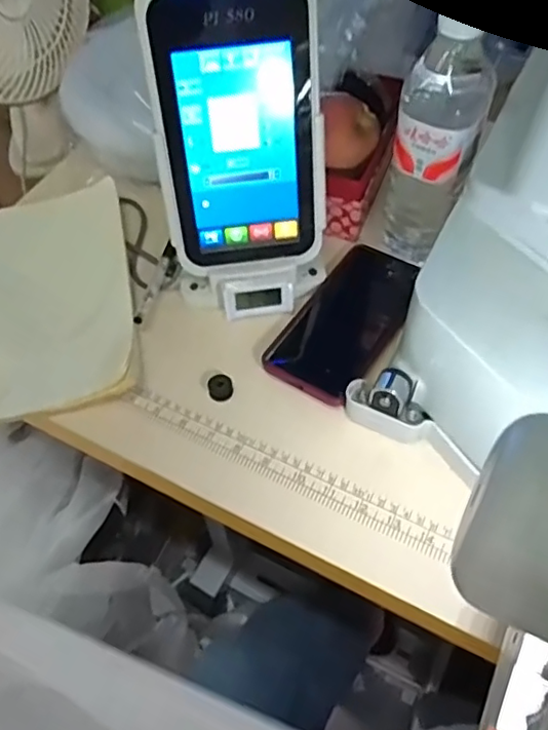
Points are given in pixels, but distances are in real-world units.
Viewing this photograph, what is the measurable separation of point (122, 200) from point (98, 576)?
0.408 m

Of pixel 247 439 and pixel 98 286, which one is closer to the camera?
pixel 247 439

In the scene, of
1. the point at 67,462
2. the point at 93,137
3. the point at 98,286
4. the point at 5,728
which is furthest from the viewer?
the point at 67,462

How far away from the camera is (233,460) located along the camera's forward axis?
47.2 centimetres

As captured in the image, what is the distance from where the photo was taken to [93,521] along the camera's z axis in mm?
747

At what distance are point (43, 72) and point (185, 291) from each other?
1.127ft

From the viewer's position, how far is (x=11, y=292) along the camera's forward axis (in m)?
0.568

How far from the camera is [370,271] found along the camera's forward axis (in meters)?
0.629

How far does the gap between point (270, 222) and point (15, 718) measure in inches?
17.09

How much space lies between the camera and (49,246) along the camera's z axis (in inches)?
23.15

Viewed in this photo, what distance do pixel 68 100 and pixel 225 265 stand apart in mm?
280

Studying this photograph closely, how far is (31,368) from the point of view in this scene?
518 mm

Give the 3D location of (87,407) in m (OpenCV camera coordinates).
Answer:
(-0.152, 0.034, 0.490)

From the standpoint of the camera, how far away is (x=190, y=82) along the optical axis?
0.449 meters

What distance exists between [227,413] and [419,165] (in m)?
0.247

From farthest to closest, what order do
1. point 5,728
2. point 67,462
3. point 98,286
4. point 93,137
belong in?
point 67,462, point 93,137, point 98,286, point 5,728

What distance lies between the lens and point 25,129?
76.6 centimetres

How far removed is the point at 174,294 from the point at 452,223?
0.851 feet

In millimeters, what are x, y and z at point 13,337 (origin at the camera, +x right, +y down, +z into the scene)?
(-234, -25, 539)

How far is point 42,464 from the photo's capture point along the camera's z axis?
0.715 meters

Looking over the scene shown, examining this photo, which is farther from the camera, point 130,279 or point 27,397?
point 130,279

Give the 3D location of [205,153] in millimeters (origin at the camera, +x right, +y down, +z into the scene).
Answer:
(-54, -167, 480)

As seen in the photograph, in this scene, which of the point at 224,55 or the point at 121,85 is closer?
the point at 224,55
